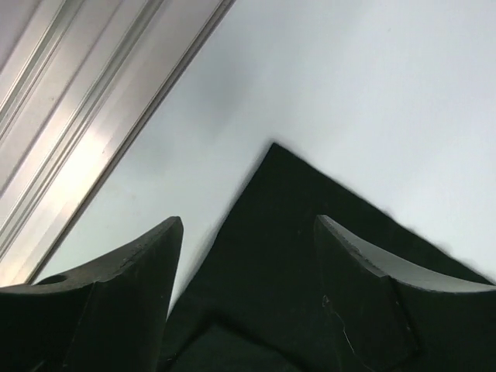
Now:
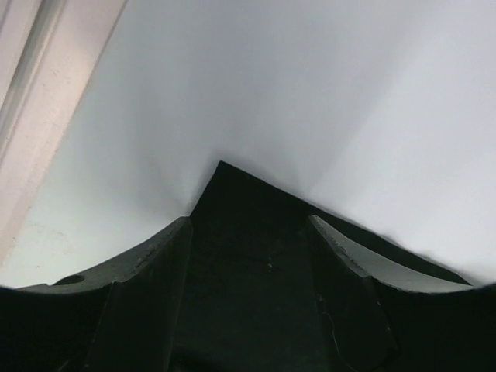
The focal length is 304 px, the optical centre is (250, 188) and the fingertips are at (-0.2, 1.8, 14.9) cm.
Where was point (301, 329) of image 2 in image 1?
[315, 290]
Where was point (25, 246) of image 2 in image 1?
[102, 207]
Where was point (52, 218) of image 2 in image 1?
[129, 183]
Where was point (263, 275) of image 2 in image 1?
[292, 240]
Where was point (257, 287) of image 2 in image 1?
[286, 250]
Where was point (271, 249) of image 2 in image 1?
[302, 218]
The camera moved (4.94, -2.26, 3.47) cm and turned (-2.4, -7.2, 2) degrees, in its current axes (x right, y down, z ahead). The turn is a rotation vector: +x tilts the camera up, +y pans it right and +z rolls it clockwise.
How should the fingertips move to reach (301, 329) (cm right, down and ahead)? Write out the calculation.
Same point in image 1: (315, 290)
Lens distortion: small
With the camera's turn undone = (315, 290) rotated by (2.4, 7.2, -2) degrees = (359, 276)
Disparity in x = 359 − 301 = 58 px
Pixels from centre = 359 − 250 = 109 px
Depth = (focal length × move right − pixels from centre × move ahead) ÷ disparity = (304 × 4.94 − 109 × 3.47) ÷ 58 = (1501.76 − 378.23) ÷ 58 = 1123.53 ÷ 58 = 19.4 cm
Right of the camera ≈ 3.2 cm
Down from the camera ≈ 9.1 cm
Offset = (right, down, depth) − fingertips = (3.2, 9.1, 19.4) − (-0.2, 1.8, 14.9) = (3.4, 7.3, 4.5) cm
Between the fingers? no
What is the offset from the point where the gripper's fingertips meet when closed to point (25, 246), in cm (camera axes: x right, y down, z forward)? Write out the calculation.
Same point in image 1: (102, 207)
Lens distortion: small
With the camera's turn undone = (102, 207) rotated by (2.4, 7.2, -2) degrees = (147, 198)
Disparity in x = 147 − 25 = 122 px
Pixels from centre = 147 − 250 = -103 px
Depth = (focal length × move right − pixels from centre × move ahead) ÷ disparity = (304 × 4.94 − (-103) × 3.47) ÷ 122 = (1501.76 − (-357.41)) ÷ 122 = 1859.17 ÷ 122 = 15.2 cm
Right of the camera ≈ -11.4 cm
Down from the camera ≈ 3.0 cm
Offset = (right, down, depth) − fingertips = (-11.4, 3.0, 15.2) − (-0.2, 1.8, 14.9) = (-11.2, 1.2, 0.3) cm
Between the fingers? no
